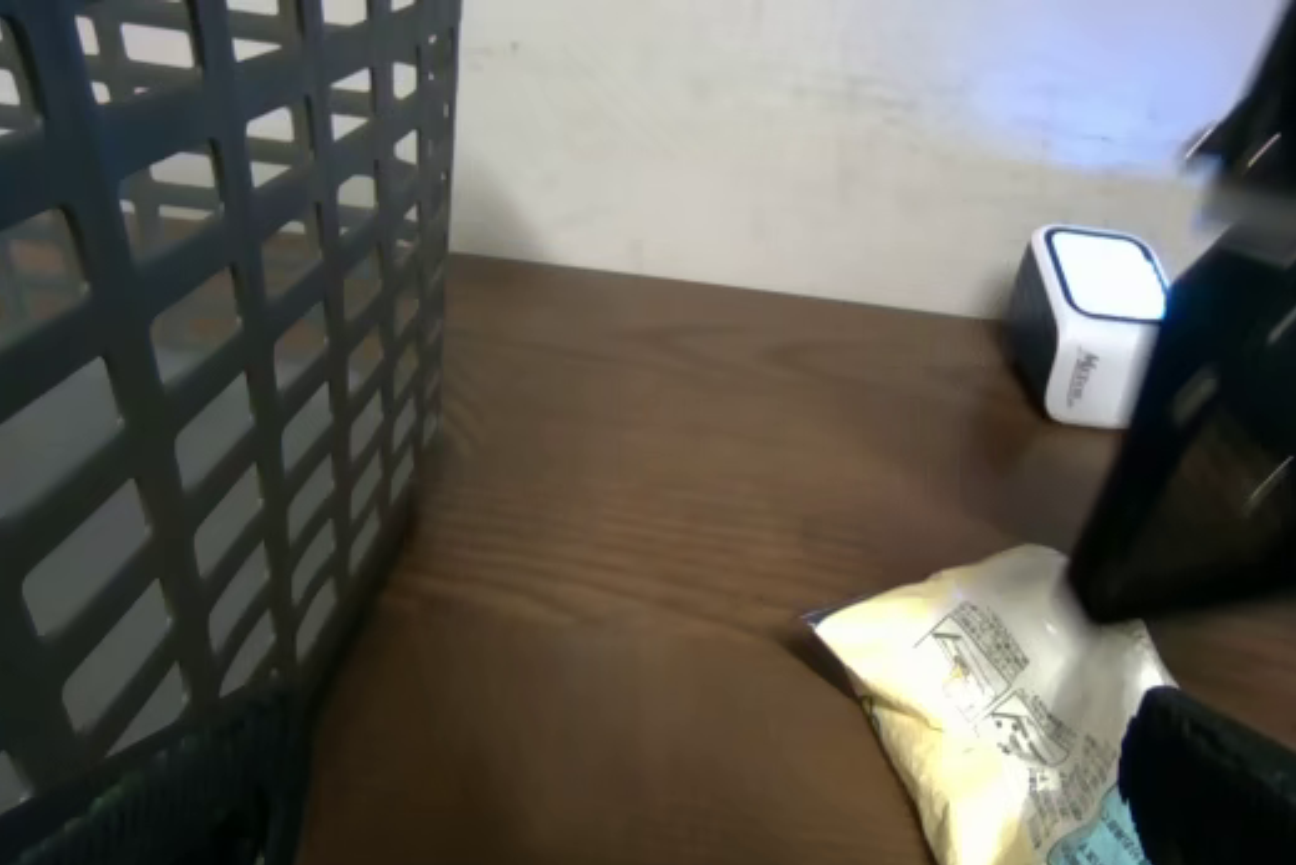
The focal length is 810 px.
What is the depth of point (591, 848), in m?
0.236
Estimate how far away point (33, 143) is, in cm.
10.4
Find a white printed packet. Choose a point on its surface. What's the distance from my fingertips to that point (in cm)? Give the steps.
Where the fingertips would meet: at (719, 737), depth ≈ 9.5 cm
White printed packet: at (1003, 686), depth ≈ 26.0 cm
Forward = object depth − fingertip depth = 26.0 − 9.5 = 16.5 cm
Right of the fingertips ≈ 9.0 cm
Down from the fingertips ≈ 4.2 cm
Total distance = √(forward² + right² + down²) = √(16.5² + 9.0² + 4.2²) = 19.3 cm
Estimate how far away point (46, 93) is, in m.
0.105
